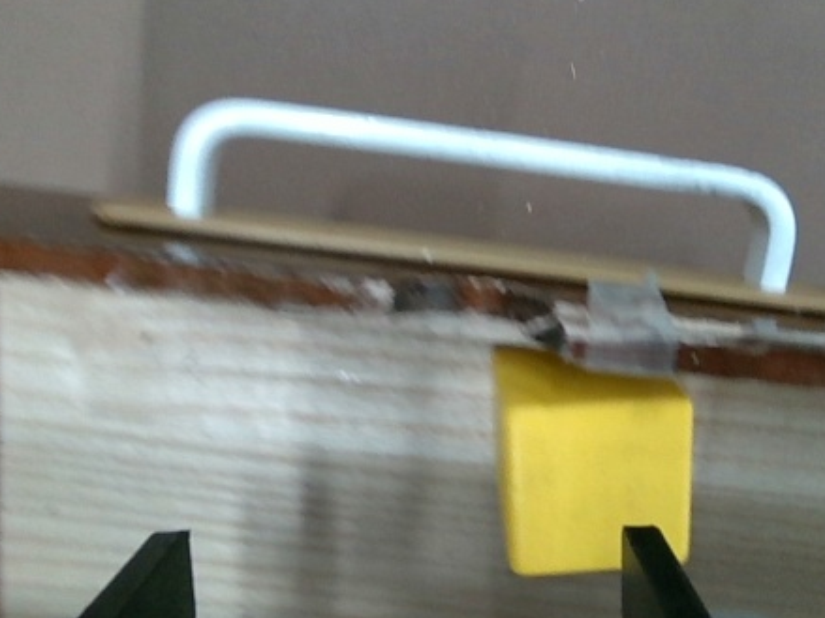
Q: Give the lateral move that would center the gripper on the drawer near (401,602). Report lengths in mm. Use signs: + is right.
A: -8
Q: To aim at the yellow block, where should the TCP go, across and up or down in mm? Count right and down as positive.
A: +44, -12
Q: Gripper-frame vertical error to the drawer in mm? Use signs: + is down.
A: +61
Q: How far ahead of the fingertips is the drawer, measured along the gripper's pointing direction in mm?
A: 77
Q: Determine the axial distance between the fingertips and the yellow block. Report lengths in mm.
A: 19
